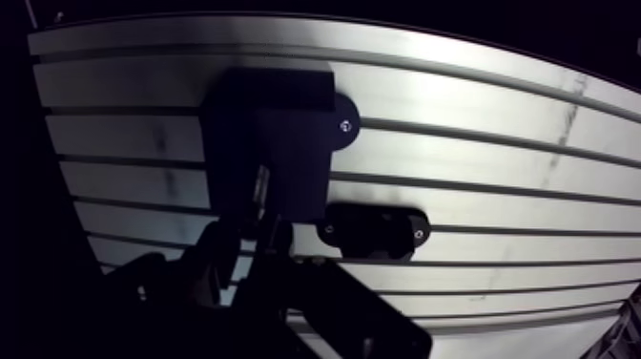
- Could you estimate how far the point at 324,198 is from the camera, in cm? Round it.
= 22
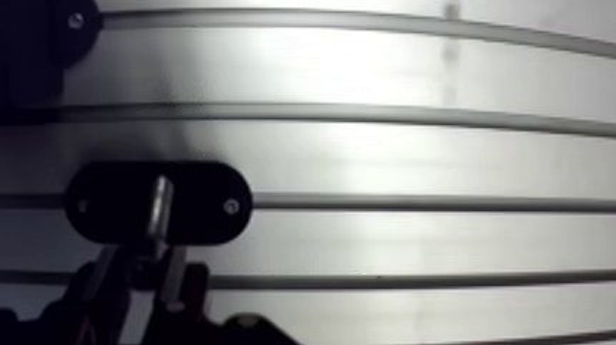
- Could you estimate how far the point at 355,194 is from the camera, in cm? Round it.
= 31
